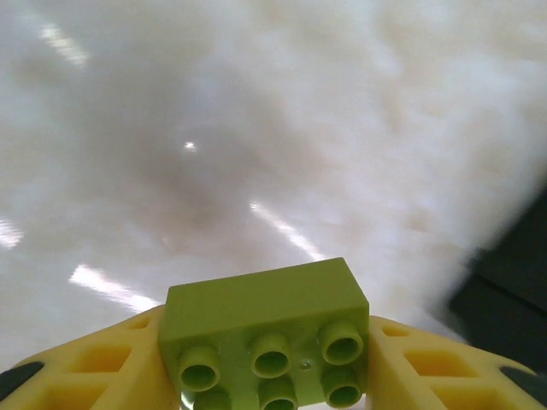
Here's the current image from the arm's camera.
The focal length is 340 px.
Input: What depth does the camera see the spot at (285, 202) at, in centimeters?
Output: That's 14.5 centimeters.
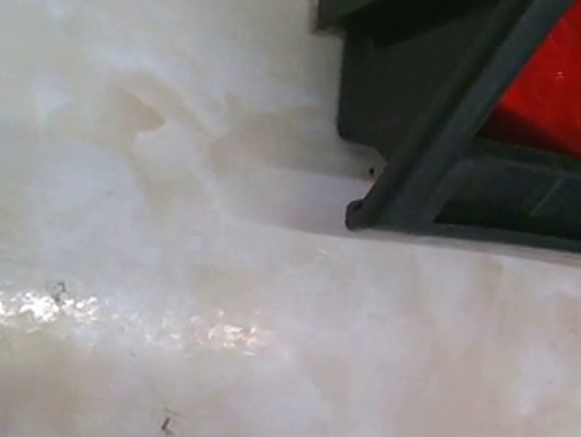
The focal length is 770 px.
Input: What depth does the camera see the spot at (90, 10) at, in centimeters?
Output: That's 16.5 centimeters.
